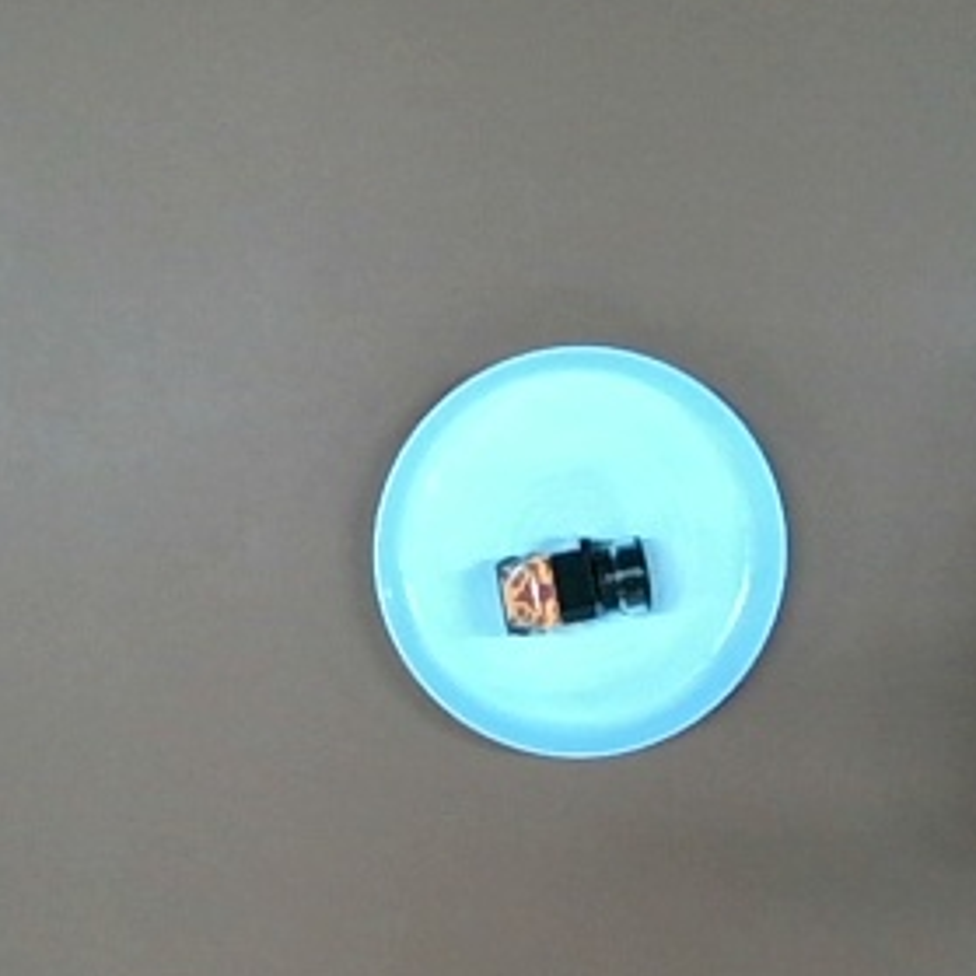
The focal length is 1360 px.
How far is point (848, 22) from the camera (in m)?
0.60
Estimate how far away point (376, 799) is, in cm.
64.3
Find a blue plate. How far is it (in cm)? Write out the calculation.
Location: (568, 442)
Edge pixels: (376, 552), (785, 552)
Size in pixels = 785 − 376 = 409 px
Actual size ≈ 18.5 cm
Depth = focal length × actual size / size in pixels = 1360 × 18.5 / 409 = 61.5 cm
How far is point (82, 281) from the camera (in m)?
0.62
